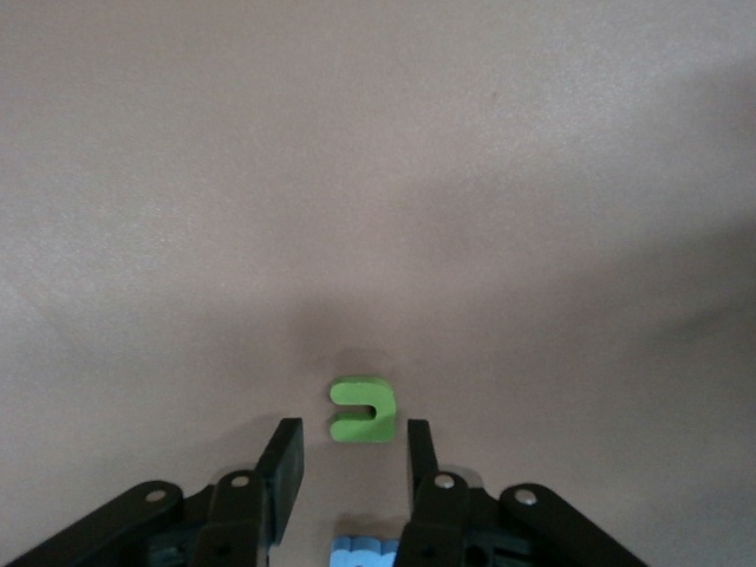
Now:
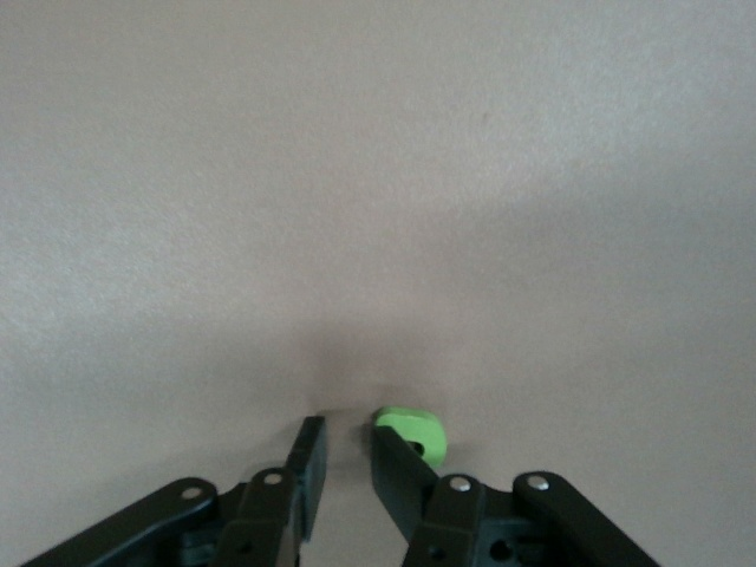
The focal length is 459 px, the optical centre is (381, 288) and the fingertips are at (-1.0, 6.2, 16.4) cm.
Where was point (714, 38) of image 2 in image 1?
[704, 20]
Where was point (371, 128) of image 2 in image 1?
[388, 106]
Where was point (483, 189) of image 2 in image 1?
[492, 163]
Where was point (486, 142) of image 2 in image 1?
[495, 120]
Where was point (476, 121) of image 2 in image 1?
[486, 99]
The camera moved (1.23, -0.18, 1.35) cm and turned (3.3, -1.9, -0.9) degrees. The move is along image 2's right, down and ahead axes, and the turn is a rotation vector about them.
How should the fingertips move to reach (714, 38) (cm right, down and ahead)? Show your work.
In image 1: (704, 20)
Lens distortion: small
Without the rotation = (704, 20) rotated by (-3.3, 1.9, 0.9) degrees = (721, 54)
Parallax in y = 54 - 38 = 16 px
Pixels from centre = 54 - 288 = -234 px
Depth = (focal length * move down - pixels from centre * move ahead) / parallax = (459 * (-0.18) - (-234) * 1.35) / 16 = (-82.62 - (-315.9)) / 16 = 233.28 / 16 = 14.6 cm
Right of the camera = (x - centre x) * depth / focal length = (714 - 381) * 14.6 / 459 = 10.6 cm
Down from the camera = (y - centre y) * depth / focal length = (38 - 288) * 14.6 / 459 = -8.0 cm
From the fingertips = (right, down, depth) - fingertips = (10.6, -8.0, 14.6) - (-1.0, 6.2, 16.4) = (11.6, -14.2, -1.8) cm
Between the fingers? no
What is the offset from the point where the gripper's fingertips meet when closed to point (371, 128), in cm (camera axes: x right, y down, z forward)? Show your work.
In image 1: (388, 106)
Lens distortion: small
Without the rotation = (388, 106) rotated by (-3.3, 1.9, 0.9) degrees = (406, 136)
Parallax in x = 406 - 371 = 35 px
Pixels from centre = 406 - 381 = 25 px
Depth = (focal length * move right - pixels from centre * move ahead) / parallax = (459 * 1.23 - 25 * 1.35) / 35 = (564.57 - 33.75) / 35 = 530.82 / 35 = 15.2 cm
Right of the camera = (x - centre x) * depth / focal length = (371 - 381) * 15.2 / 459 = -0.3 cm
Down from the camera = (y - centre y) * depth / focal length = (128 - 288) * 15.2 / 459 = -5.3 cm
From the fingertips = (right, down, depth) - fingertips = (-0.3, -5.3, 15.2) - (-1.0, 6.2, 16.4) = (0.7, -11.5, -1.2) cm
Between the fingers? no
